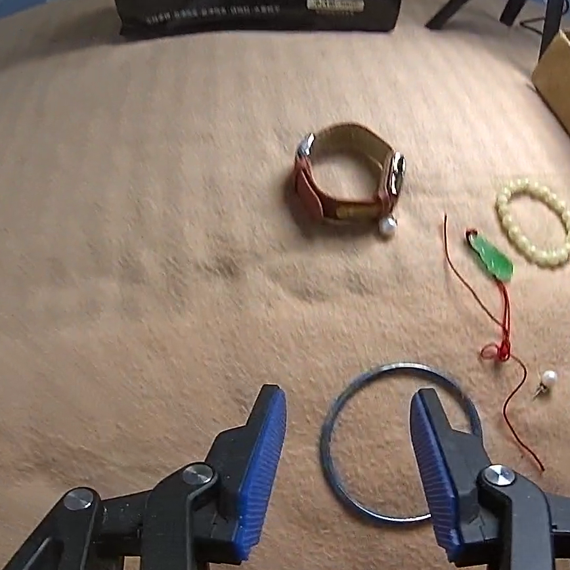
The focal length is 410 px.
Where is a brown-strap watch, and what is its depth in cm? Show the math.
Location: (351, 140)
Opposite edges: (294, 162), (401, 186)
Size in pixels = √((401 − 294)² + (186 − 162)²) = 110 px
True size ≈ 5.5 cm
Distance from the camera = focal length × true size ÷ size in pixels = 410 × 5.5 ÷ 110 = 20.5 cm
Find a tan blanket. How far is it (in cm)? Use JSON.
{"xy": [74, 276], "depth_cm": 16.6}
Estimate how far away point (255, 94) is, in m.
0.23
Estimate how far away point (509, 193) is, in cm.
23.1
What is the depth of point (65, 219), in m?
0.18
